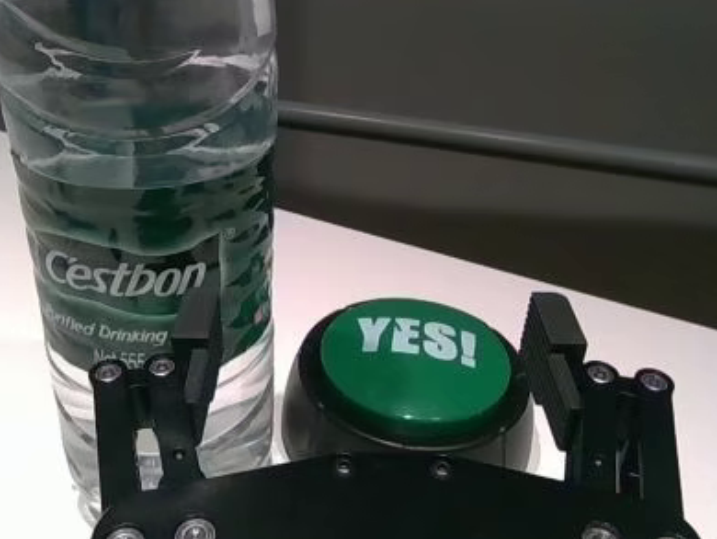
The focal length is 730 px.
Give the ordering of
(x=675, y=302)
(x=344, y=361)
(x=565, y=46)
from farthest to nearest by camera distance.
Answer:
(x=675, y=302), (x=565, y=46), (x=344, y=361)

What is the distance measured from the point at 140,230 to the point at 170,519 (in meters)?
0.07

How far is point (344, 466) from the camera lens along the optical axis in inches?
4.51

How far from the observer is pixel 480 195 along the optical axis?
844mm

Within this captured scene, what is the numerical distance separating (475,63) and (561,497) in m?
0.70

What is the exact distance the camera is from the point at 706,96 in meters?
0.72

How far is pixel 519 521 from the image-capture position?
0.353ft

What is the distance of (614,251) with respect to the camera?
0.83 meters

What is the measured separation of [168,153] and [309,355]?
0.12 meters

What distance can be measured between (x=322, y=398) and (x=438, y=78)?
2.001 feet

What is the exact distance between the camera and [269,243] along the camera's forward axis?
7.07 inches

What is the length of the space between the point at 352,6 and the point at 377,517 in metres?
0.73

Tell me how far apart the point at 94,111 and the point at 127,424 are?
0.191 feet

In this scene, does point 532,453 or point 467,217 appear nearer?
point 532,453

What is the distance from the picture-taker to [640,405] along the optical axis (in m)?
0.14

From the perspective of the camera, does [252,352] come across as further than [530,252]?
No

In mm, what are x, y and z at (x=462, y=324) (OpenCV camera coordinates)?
(36, 19, 254)

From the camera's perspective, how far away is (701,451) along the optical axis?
265 mm

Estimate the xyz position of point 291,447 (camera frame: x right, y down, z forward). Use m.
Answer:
(-0.023, 0.060, 0.247)

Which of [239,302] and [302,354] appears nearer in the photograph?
[239,302]

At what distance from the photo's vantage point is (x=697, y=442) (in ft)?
0.88

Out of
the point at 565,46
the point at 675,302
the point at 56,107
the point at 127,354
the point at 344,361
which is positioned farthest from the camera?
the point at 675,302

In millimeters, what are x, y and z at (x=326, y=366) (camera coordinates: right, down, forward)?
(-11, 31, 237)
